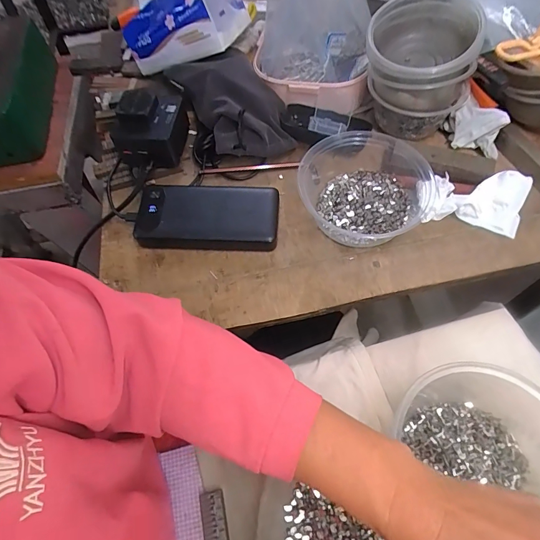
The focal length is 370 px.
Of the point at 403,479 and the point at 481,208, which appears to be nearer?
the point at 403,479

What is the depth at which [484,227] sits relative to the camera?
1.344 feet

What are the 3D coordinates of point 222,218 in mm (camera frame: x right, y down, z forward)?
(-52, -56, 410)

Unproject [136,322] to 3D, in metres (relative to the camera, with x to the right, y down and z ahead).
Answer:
(-0.081, 0.032, 0.227)

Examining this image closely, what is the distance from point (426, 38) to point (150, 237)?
1.284ft

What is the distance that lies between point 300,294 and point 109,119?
0.346 meters

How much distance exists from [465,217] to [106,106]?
1.556 feet

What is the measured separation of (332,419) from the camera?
0.229 meters

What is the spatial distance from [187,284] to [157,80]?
0.324 m

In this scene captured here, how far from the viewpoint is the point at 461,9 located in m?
0.412

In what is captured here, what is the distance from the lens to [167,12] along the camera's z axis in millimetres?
453

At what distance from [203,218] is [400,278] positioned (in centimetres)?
21.8

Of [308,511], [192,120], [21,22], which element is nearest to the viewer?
[308,511]

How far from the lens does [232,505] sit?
320mm

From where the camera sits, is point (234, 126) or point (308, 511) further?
point (234, 126)

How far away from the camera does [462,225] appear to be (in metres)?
0.412

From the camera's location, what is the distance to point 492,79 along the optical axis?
16.10 inches

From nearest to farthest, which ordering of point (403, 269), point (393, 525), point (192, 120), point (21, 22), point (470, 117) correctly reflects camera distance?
1. point (393, 525)
2. point (403, 269)
3. point (470, 117)
4. point (192, 120)
5. point (21, 22)

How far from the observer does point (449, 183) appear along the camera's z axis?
0.414 metres

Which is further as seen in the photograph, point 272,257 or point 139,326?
point 272,257

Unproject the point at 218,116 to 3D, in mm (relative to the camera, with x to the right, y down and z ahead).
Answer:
(-63, -186, 455)

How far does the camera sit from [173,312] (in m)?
0.259

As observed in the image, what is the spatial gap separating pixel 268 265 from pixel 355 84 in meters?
0.252
